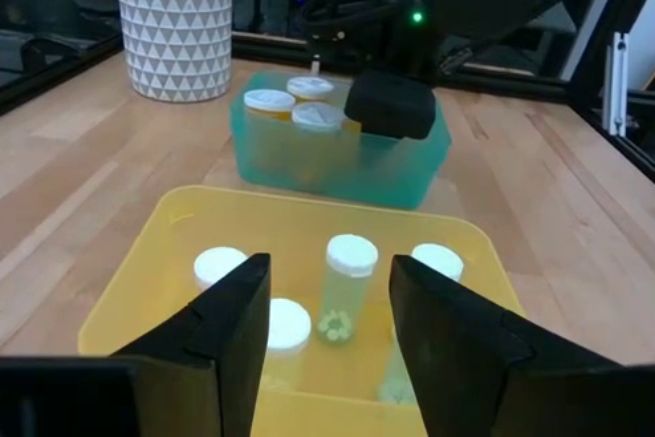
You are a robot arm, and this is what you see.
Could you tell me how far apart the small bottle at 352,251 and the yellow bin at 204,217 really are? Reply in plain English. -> Straight-line distance, the small bottle at 352,251 to the yellow bin at 204,217: 0.094 metres.
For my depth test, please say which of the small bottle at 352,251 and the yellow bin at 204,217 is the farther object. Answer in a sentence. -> From the camera's viewpoint, the farther of the small bottle at 352,251 and the yellow bin at 204,217 is the yellow bin.
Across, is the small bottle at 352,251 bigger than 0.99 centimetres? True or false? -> true
